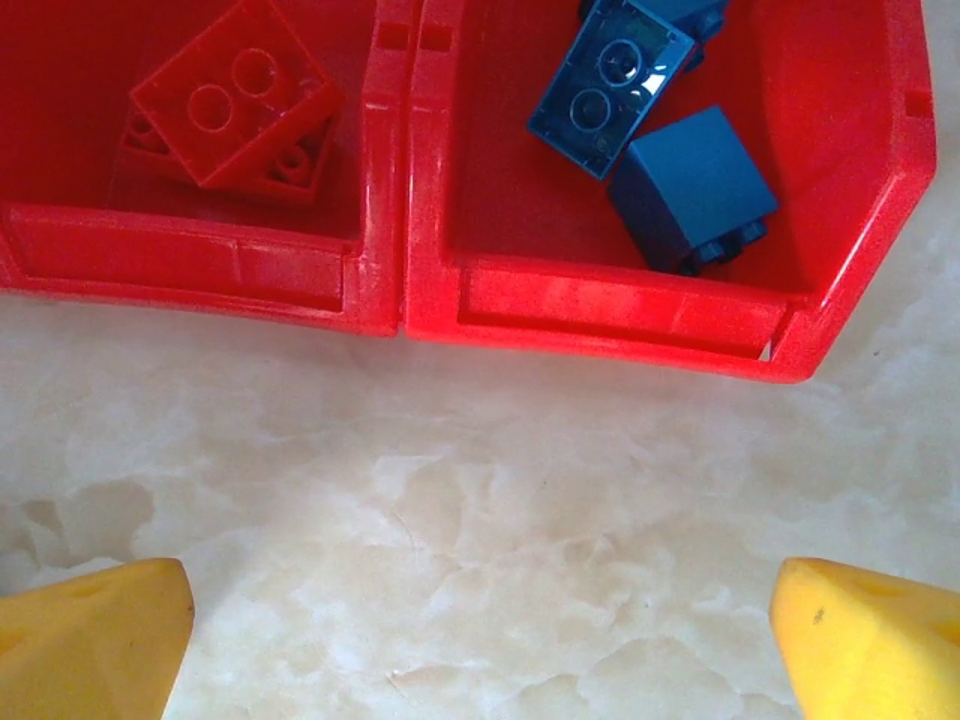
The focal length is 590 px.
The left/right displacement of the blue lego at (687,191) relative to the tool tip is 62 mm right.
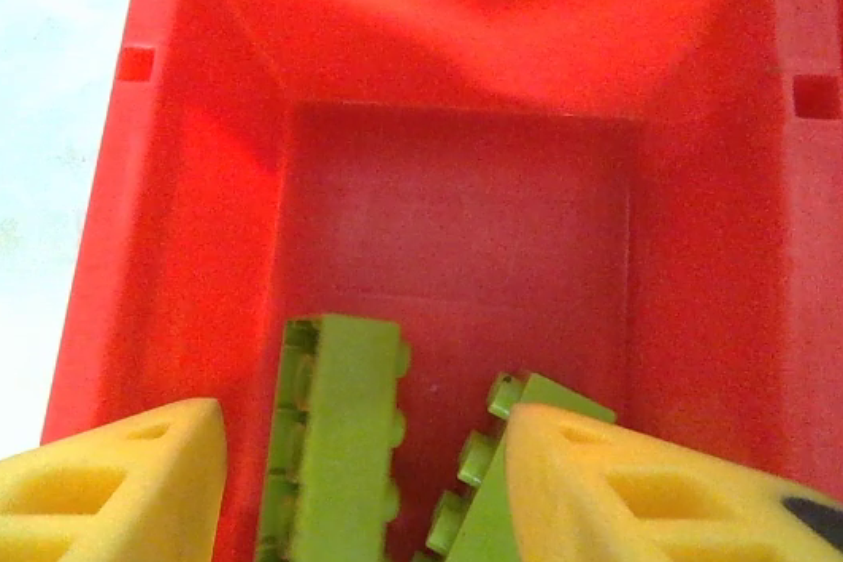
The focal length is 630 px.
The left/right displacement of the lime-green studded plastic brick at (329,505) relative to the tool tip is 6 mm left.
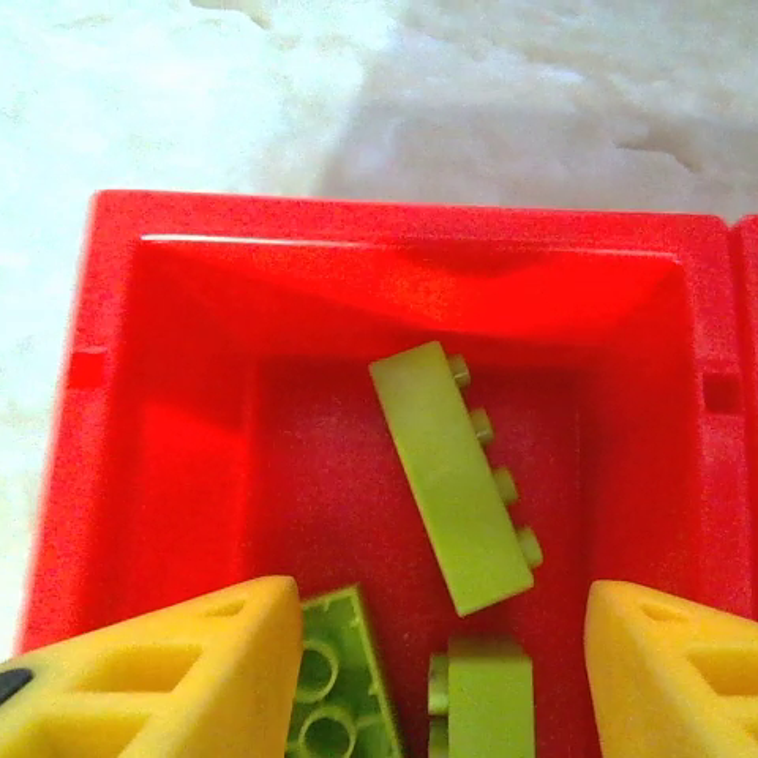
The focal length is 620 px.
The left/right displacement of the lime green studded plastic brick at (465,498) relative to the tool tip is 5 mm right.
